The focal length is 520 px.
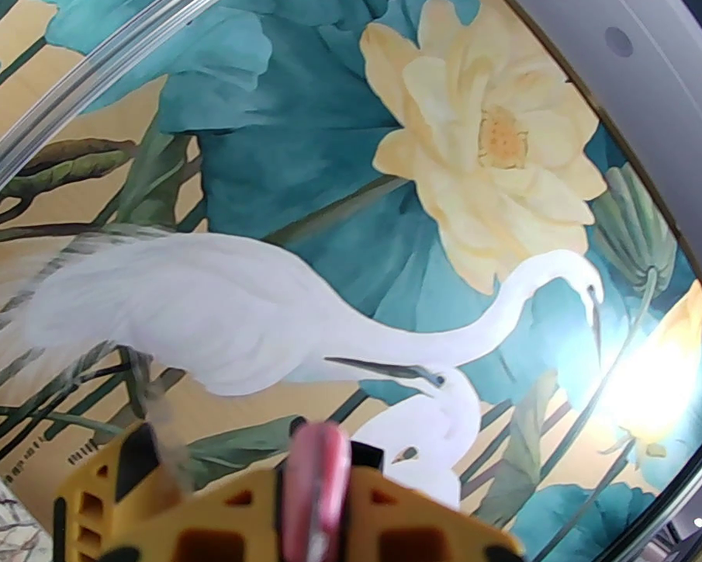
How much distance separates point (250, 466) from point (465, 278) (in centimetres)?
35.0

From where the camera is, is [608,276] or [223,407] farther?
[608,276]

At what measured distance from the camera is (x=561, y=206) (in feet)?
2.107

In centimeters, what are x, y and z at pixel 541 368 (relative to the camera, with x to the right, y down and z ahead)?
(25.2, 11.8, 64.5)

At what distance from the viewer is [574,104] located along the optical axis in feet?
2.109

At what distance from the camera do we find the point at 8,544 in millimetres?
442

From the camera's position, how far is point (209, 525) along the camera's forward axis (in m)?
0.071

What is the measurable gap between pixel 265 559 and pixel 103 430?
0.615 meters

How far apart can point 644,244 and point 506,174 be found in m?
0.249

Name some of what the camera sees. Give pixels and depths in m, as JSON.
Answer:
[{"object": "packet", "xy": [318, 497], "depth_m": 0.071}]

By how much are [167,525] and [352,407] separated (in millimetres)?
560

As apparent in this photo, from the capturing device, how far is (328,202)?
23.78 inches

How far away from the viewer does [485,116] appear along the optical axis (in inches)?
24.63

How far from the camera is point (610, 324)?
0.655 metres

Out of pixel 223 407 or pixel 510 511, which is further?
pixel 510 511

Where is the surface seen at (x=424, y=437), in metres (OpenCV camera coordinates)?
(0.094, 0.197, 0.629)

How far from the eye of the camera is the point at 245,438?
0.602 metres
